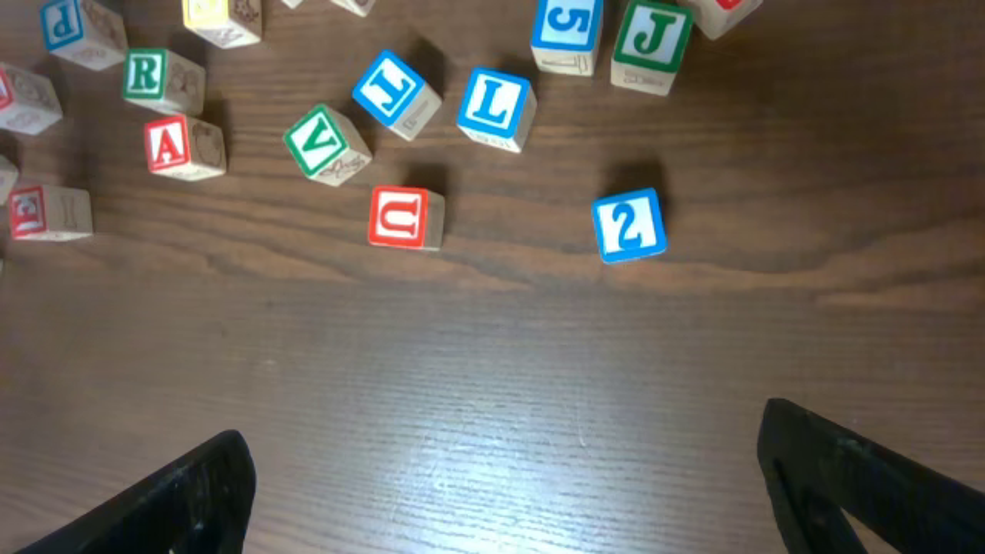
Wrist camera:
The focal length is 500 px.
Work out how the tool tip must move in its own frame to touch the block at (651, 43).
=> 0.073 m to the right; 0.073 m up; 0.177 m forward
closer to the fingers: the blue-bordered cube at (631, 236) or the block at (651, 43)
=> the blue-bordered cube
